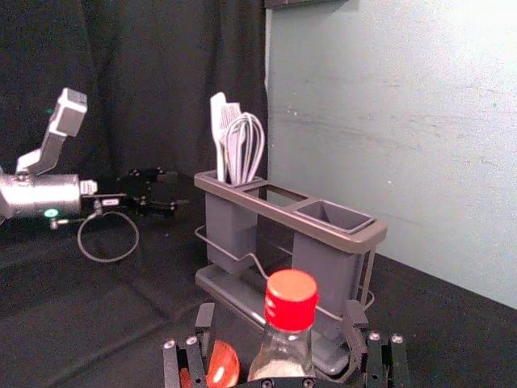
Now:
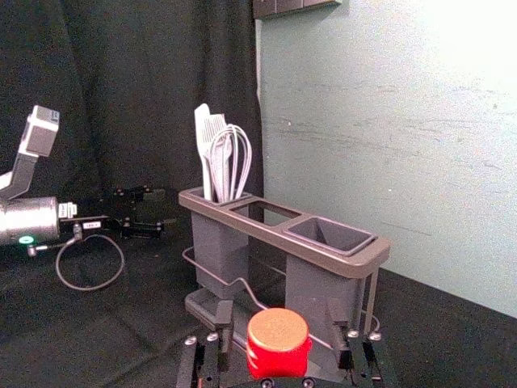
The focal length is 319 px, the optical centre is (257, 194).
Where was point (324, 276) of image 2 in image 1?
[327, 252]
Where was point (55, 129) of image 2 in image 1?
[83, 111]
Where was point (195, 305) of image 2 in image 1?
[205, 279]
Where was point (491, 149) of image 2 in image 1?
[488, 145]
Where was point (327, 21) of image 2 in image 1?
[336, 14]
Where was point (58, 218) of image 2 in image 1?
[80, 194]
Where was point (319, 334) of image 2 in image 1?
[321, 304]
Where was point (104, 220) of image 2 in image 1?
[122, 198]
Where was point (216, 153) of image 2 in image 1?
[232, 139]
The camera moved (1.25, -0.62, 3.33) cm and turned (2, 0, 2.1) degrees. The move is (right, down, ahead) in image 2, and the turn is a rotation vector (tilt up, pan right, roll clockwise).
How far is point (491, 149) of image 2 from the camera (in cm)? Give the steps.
In image 1: (488, 145)
Lens distortion: small
With the camera's turn undone = (488, 145) rotated by (-2, 0, -2.1) degrees = (485, 148)
Shift in x = 485 − 491 = -6 px, too small to triangulate
Estimated depth ≈ 63.6 cm
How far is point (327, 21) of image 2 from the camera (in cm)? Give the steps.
In image 1: (336, 14)
Lens distortion: small
With the camera's turn undone = (336, 14) rotated by (-2, 0, -2.1) degrees = (328, 26)
Shift in y = 26 − 21 = 5 px, too small to triangulate
Estimated depth ≈ 80.4 cm
